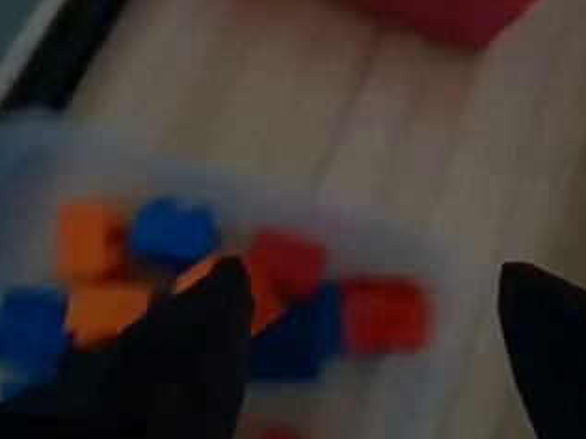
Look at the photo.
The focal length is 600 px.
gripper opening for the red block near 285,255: 2.2 cm
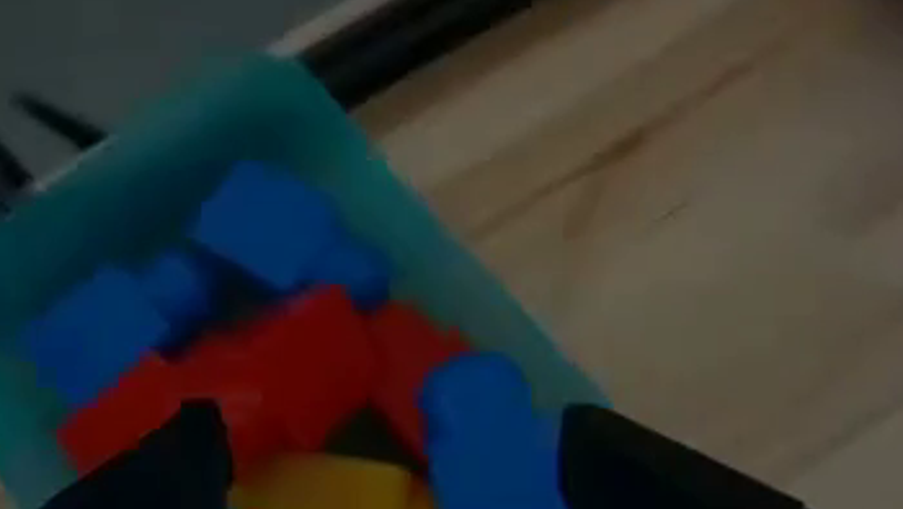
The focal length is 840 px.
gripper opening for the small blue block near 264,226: 3.7 cm
